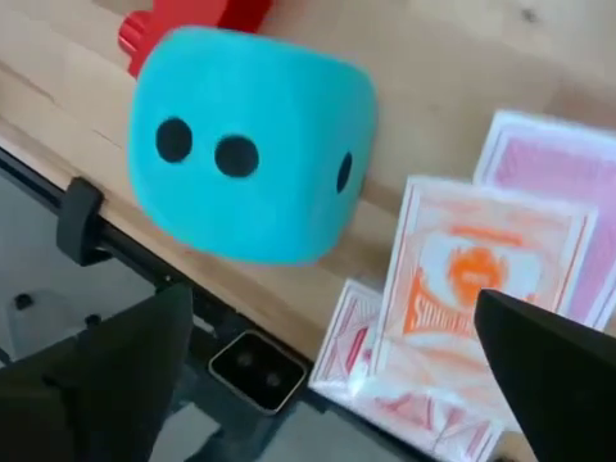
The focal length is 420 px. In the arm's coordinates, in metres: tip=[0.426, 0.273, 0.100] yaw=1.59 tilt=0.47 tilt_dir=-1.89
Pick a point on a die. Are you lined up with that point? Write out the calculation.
Die: at (252, 141)
Where the gripper would land: (396, 248)
Error right in the picture ≈ -0.040 m
Error up in the picture ≈ 0.042 m
Picture right, in the arm's axes = (cos(yaw), sin(yaw)) = (cos(1.59), sin(1.59)) = (-0.019, 1.000)
Picture up, in the arm's axes = (-sin(yaw), cos(yaw)) = (-1.000, -0.019)
Move = error right × picture right + error up × picture up = -0.040 × (-0.019, 1.000) + 0.042 × (-1.000, -0.019) = (-0.041, -0.041) m
Goal = tip + move = (0.426, 0.273) + (-0.041, -0.041) = (0.385, 0.232) m
Distance to move = √((-0.041)² + (-0.041)²) = 0.058 m
Lined up (within 0.02 m)? 0.058 ≥ 0.02, so no
